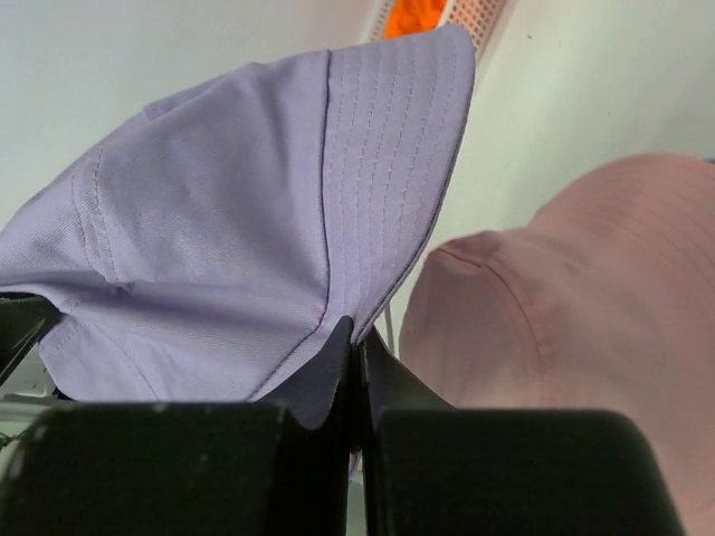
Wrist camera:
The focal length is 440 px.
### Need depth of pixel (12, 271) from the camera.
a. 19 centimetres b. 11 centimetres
a

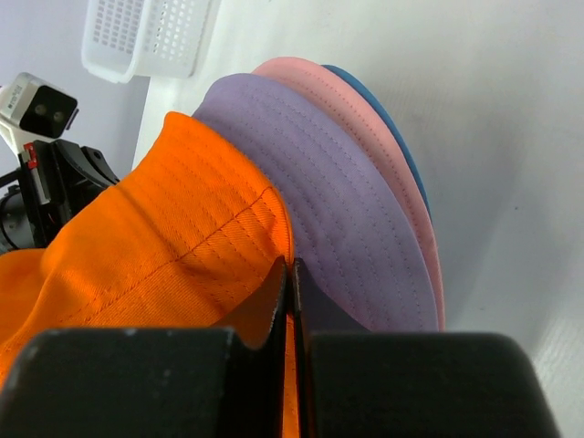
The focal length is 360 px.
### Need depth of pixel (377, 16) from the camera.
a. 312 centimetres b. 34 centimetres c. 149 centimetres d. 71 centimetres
b

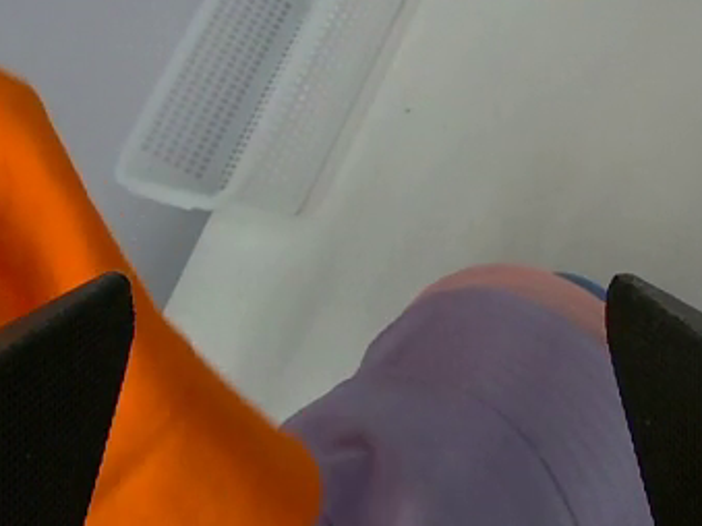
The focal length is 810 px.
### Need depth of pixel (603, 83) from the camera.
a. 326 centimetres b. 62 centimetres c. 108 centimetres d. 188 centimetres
b

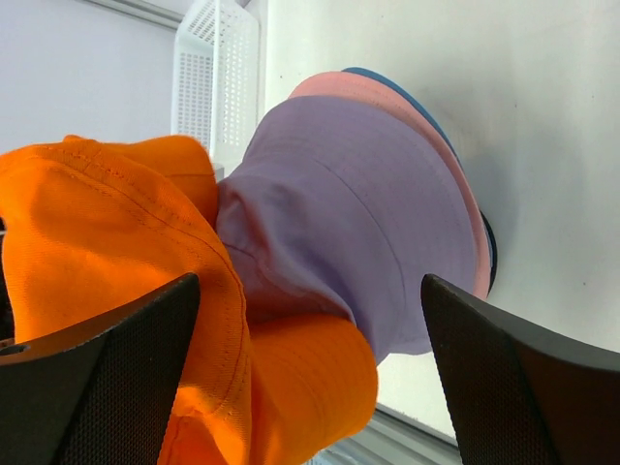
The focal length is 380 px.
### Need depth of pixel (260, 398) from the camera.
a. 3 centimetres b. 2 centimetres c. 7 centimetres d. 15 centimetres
d

